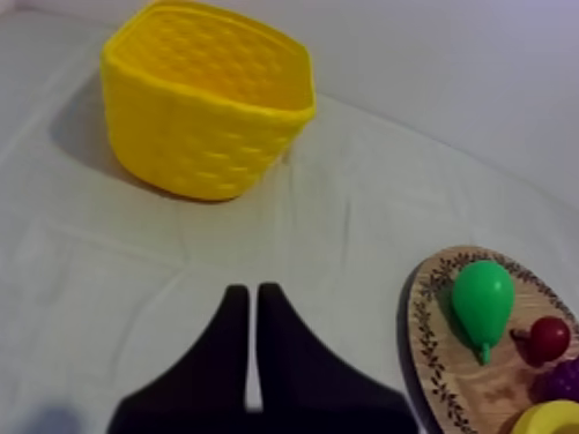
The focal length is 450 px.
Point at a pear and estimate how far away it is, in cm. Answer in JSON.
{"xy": [483, 302], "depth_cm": 37.8}
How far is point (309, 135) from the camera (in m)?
0.590
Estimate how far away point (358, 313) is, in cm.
38.4
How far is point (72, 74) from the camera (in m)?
0.528
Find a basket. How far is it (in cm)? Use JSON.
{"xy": [205, 103], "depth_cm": 33.7}
